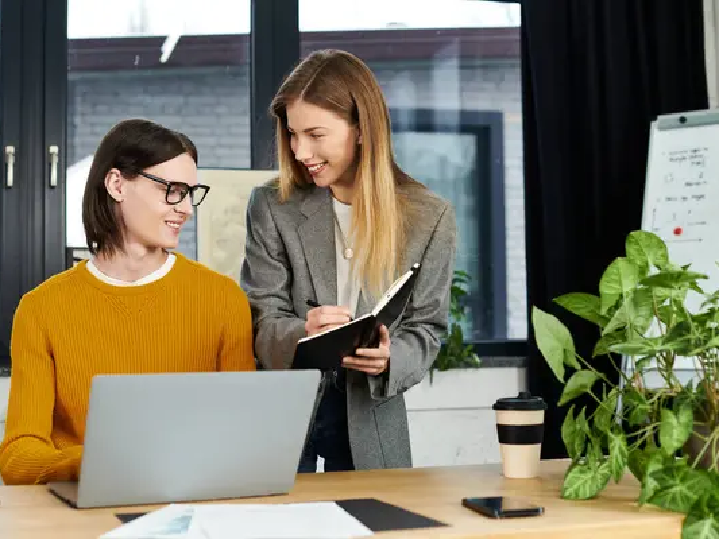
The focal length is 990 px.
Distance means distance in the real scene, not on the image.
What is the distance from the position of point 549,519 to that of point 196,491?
47 cm

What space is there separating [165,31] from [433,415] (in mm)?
1776

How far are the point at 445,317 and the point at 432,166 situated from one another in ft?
6.50

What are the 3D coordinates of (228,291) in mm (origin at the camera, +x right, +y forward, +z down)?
(-276, 2087, 47)

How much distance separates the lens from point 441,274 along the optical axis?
2.12 m

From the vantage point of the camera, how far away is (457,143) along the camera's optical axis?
4.08 meters

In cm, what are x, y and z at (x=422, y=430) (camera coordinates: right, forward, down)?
(24, 375, 61)

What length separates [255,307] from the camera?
2122mm

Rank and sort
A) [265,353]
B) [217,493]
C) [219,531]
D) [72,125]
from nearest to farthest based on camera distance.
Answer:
[219,531], [217,493], [265,353], [72,125]

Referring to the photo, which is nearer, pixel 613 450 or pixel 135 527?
pixel 135 527

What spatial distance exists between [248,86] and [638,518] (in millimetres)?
2858

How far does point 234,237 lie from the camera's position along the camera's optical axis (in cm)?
307

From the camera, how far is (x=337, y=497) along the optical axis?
140 centimetres

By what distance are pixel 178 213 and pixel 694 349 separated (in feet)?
3.44

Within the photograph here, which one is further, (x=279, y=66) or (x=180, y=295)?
(x=279, y=66)

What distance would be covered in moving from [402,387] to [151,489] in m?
0.74

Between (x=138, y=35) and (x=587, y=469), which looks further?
(x=138, y=35)

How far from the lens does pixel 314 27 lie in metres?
3.92

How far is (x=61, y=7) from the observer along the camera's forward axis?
353 cm

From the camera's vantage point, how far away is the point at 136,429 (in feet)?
4.01

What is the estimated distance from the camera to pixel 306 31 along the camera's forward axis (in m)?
3.91

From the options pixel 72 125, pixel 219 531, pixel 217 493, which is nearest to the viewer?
pixel 219 531

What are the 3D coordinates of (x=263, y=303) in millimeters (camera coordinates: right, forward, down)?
(-204, 2110, 73)
